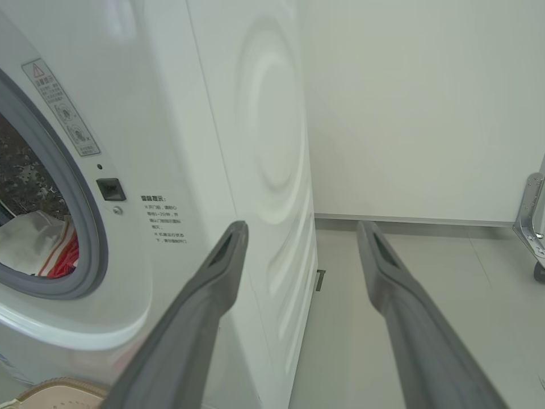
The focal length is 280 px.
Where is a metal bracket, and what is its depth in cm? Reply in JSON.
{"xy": [530, 236], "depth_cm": 76.7}
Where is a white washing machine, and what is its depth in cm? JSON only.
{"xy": [118, 104], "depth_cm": 18.6}
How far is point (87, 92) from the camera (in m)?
0.19
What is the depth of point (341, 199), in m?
0.89
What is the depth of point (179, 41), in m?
0.19
